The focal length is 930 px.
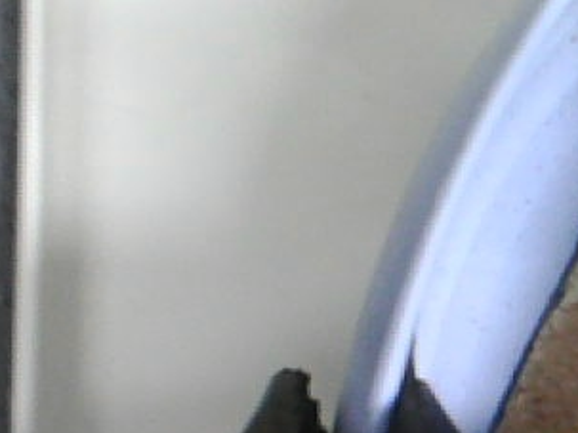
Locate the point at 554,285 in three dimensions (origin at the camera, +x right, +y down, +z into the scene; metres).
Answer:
(0.044, 0.012, 0.154)

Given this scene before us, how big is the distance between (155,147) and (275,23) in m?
0.05

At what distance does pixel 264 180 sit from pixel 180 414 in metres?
0.06

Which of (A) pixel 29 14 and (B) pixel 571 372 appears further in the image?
(A) pixel 29 14

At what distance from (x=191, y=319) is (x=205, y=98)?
5.1cm

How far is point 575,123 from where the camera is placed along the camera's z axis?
0.15 metres

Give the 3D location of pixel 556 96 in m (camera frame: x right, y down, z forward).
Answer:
(0.044, -0.020, 0.152)

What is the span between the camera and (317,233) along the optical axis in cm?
22.9

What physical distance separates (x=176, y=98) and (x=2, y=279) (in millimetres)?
56

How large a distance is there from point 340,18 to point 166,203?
72mm

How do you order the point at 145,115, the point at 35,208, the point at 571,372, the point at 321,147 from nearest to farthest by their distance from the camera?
the point at 571,372
the point at 35,208
the point at 145,115
the point at 321,147

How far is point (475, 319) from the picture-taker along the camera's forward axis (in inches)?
5.74

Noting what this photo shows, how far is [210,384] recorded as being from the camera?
0.676 feet

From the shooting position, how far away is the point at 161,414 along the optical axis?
0.650ft

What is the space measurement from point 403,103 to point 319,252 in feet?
0.17

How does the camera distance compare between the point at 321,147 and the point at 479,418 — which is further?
the point at 321,147

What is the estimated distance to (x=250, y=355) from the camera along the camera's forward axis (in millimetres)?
213

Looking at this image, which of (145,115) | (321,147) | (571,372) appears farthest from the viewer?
(321,147)

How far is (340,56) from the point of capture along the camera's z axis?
0.24 m

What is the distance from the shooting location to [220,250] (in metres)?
0.21

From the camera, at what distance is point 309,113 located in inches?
9.20

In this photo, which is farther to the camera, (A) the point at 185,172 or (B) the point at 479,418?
(A) the point at 185,172

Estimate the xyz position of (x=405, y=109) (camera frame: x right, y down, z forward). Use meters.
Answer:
(0.031, -0.029, 0.250)
